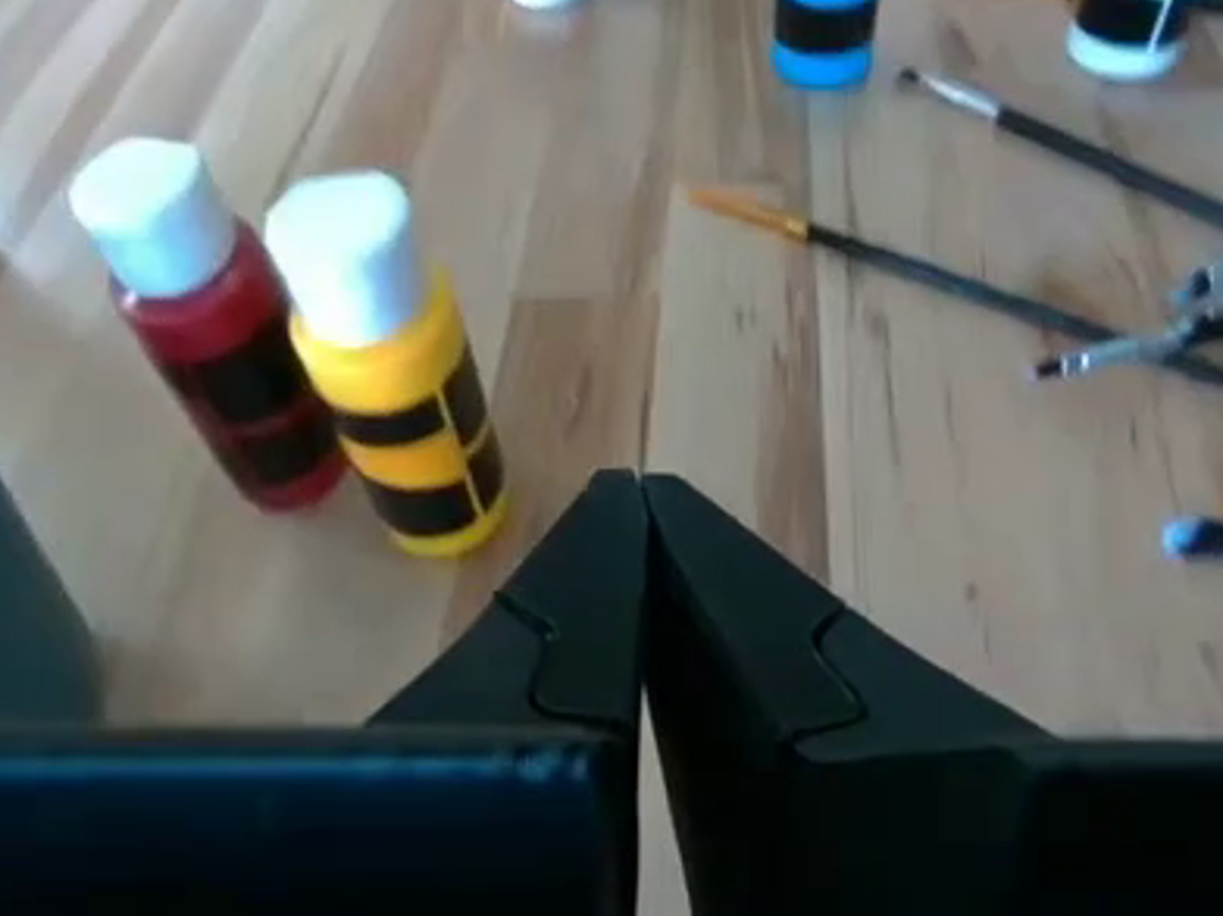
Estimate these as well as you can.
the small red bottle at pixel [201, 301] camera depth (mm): 210
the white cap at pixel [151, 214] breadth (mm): 25
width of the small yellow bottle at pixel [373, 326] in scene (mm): 31
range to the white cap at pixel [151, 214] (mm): 195
